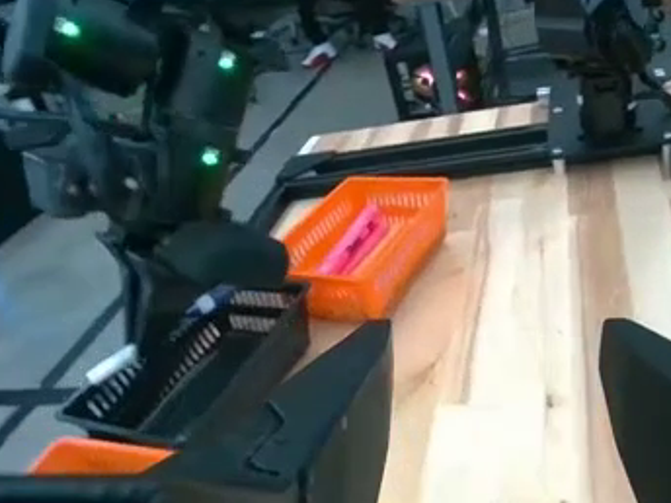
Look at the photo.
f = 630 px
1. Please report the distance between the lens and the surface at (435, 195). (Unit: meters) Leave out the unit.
0.544
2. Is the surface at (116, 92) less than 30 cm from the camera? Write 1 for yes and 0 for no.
0
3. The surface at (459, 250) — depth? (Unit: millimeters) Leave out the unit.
557
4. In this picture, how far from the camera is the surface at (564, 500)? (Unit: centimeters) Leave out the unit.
32.2
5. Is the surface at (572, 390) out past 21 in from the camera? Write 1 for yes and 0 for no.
0
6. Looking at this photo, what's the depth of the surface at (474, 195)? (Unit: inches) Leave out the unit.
24.9
